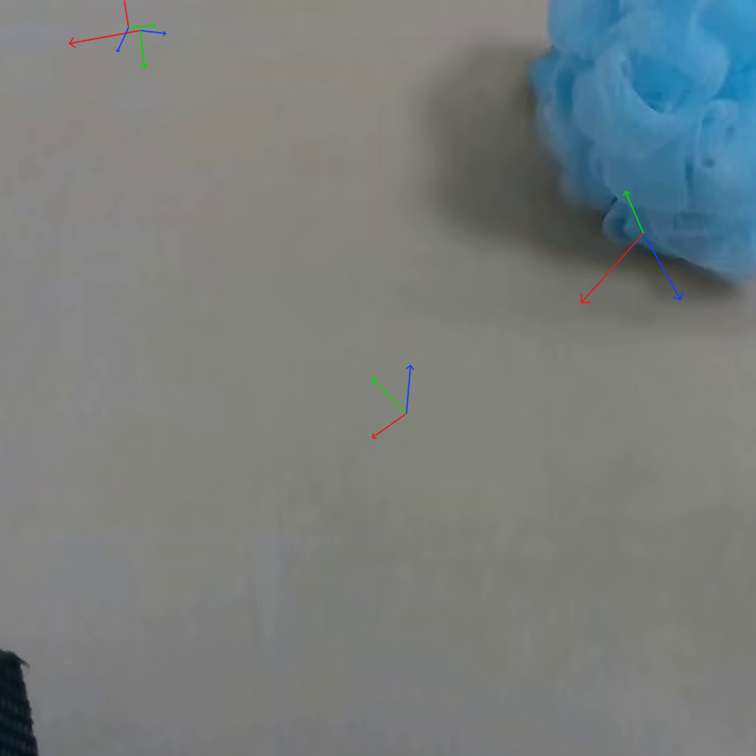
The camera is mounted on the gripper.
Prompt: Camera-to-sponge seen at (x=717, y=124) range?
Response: 40.0 cm

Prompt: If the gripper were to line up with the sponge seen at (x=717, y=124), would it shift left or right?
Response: Right

